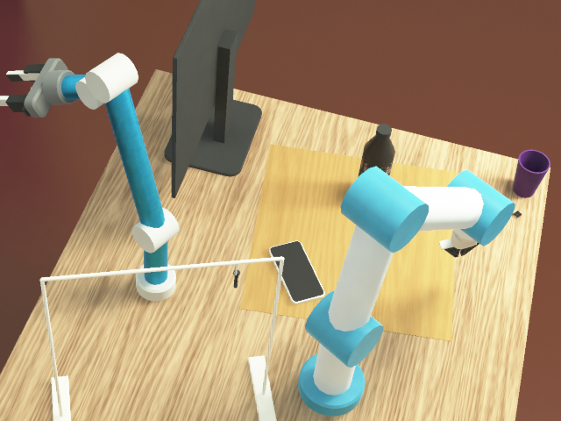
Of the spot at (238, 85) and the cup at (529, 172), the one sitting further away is the spot at (238, 85).
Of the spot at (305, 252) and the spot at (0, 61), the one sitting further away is the spot at (0, 61).
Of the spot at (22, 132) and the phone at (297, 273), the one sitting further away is the spot at (22, 132).
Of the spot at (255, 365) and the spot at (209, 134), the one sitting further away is the spot at (209, 134).
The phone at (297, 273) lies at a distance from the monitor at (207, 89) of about 0.4 m.
